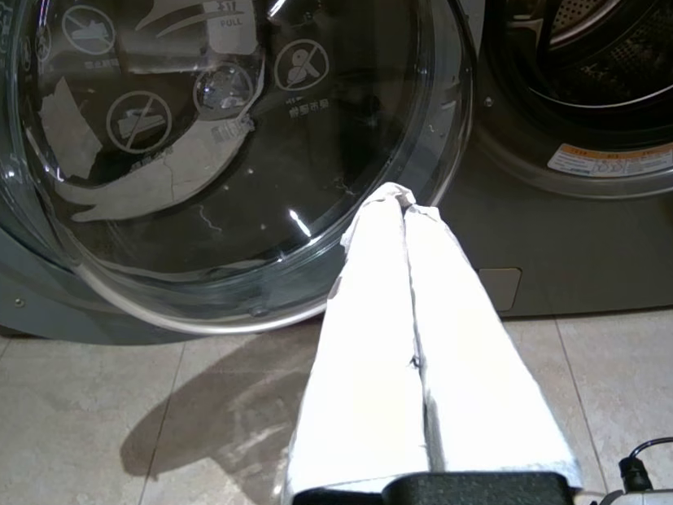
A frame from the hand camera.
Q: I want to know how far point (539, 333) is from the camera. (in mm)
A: 904 mm
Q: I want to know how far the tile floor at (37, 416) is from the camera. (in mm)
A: 866 mm
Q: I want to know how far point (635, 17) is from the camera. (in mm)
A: 1005 mm
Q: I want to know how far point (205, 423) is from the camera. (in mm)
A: 837 mm
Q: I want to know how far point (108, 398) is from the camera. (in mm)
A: 878 mm
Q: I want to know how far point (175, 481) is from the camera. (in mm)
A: 776 mm
